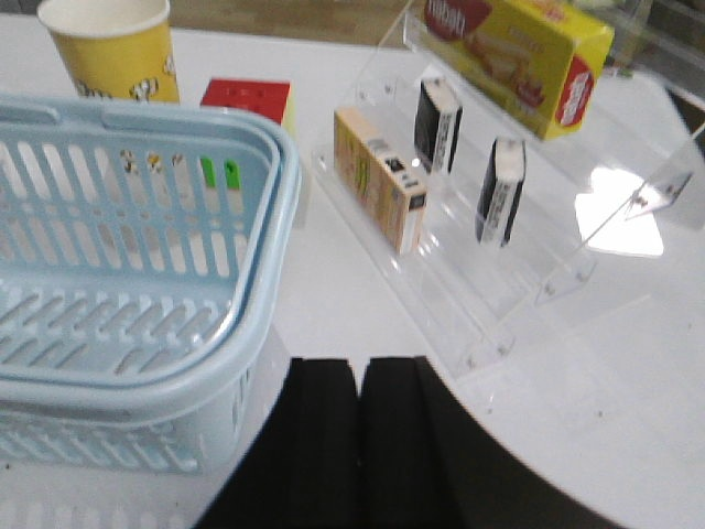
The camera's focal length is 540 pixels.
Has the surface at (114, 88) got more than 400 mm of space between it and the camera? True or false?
true
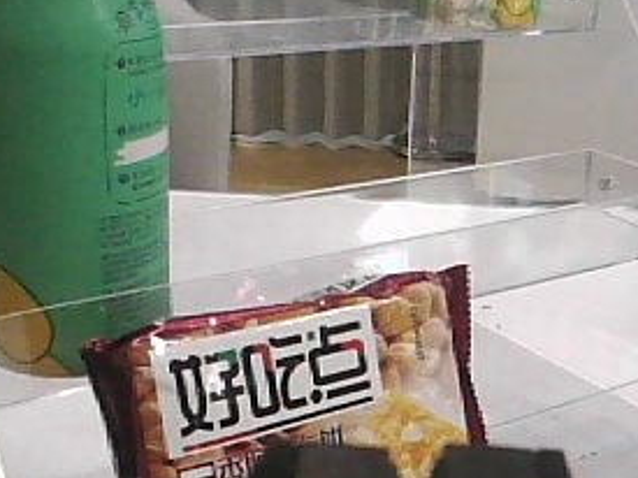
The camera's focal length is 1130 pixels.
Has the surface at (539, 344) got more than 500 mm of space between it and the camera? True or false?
true
